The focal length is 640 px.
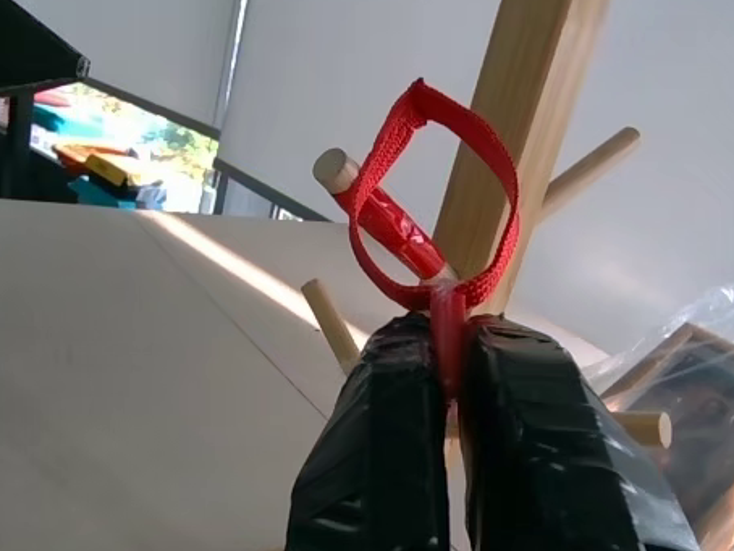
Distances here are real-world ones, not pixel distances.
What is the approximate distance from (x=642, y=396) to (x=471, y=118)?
15.89 inches

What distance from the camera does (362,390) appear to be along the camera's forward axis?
0.07 metres

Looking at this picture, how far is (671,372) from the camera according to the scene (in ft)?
1.48

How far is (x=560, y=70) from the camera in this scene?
161 mm

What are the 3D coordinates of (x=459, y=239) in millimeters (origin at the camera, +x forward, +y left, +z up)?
(173, -25, 10)

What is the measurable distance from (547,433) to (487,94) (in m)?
0.12

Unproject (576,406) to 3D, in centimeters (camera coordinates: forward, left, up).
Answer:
(6.8, -2.2, -1.4)

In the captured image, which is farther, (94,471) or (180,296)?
(180,296)

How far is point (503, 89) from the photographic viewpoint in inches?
6.48

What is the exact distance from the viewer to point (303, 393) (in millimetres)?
433

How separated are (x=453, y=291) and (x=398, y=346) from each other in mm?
17

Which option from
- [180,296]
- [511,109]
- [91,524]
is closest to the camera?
[511,109]

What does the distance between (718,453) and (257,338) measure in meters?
0.33

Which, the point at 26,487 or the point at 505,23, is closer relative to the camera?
the point at 505,23

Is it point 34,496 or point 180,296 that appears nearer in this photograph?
point 34,496

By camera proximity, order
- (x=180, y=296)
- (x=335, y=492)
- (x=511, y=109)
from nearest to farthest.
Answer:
(x=335, y=492) < (x=511, y=109) < (x=180, y=296)

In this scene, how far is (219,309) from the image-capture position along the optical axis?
52.7 cm

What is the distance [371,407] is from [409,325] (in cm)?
2.5

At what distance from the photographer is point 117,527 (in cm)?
28.6

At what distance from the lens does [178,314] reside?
1.634 feet

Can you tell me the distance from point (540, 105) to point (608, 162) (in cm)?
6.8

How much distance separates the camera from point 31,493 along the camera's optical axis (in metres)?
0.29

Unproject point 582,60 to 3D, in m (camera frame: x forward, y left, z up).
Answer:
(0.166, -0.057, 0.056)
